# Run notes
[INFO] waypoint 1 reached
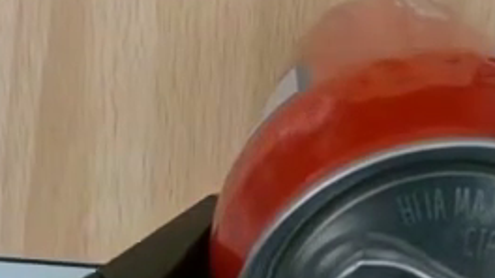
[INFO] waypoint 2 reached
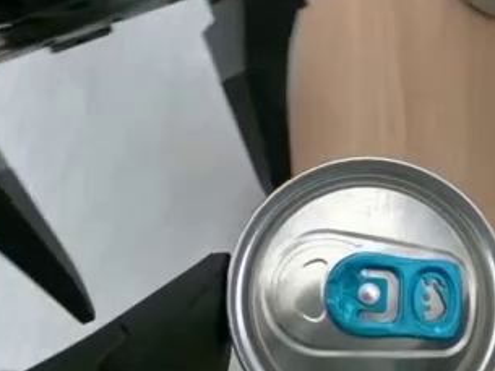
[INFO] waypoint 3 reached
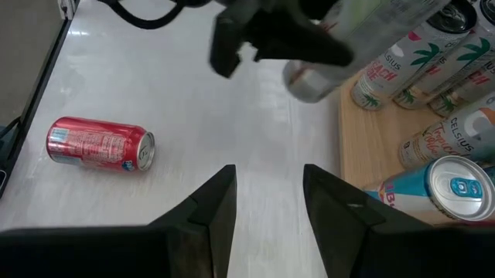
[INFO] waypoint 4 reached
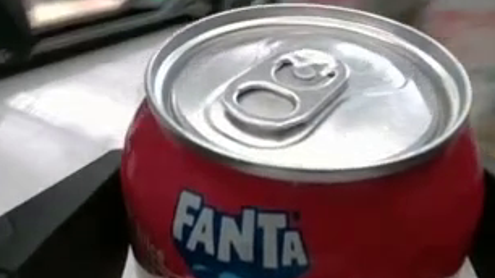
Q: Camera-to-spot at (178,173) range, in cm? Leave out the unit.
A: 8
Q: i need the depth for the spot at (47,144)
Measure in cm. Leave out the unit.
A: 39
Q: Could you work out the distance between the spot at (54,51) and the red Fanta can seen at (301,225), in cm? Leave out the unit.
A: 52
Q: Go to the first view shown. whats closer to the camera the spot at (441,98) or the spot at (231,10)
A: spot at (441,98)
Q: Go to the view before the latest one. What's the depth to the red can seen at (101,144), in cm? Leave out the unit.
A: 31
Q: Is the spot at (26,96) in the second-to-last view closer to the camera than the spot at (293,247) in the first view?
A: no
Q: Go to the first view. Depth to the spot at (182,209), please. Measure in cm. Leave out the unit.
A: 21
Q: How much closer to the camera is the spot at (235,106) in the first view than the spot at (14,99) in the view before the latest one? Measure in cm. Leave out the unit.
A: 19
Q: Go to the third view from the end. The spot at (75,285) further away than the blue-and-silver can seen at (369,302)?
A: yes
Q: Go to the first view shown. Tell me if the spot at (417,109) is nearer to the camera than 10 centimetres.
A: yes
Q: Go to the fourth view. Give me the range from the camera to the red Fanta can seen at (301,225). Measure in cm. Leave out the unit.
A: 8
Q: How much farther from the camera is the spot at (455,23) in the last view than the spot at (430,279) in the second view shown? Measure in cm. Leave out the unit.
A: 17
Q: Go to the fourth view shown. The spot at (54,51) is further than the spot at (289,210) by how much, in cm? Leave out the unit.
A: 46
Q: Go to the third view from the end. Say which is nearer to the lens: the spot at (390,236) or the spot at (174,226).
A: spot at (390,236)
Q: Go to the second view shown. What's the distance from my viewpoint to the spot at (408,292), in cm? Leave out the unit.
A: 9
